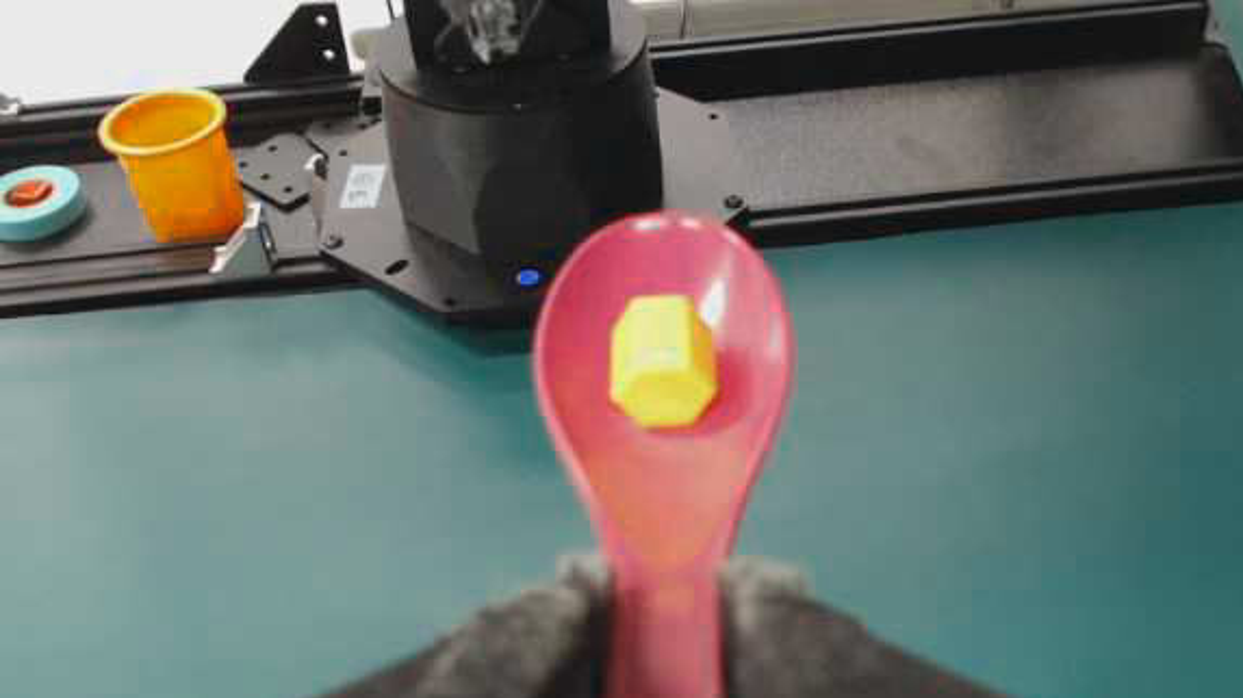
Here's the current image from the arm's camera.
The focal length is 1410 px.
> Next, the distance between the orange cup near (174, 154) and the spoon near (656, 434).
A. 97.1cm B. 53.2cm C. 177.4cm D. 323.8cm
B
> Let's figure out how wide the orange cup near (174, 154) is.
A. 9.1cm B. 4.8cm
B
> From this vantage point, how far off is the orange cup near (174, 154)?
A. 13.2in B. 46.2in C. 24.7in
C
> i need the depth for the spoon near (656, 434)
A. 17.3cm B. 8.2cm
A
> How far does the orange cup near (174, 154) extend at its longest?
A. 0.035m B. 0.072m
B
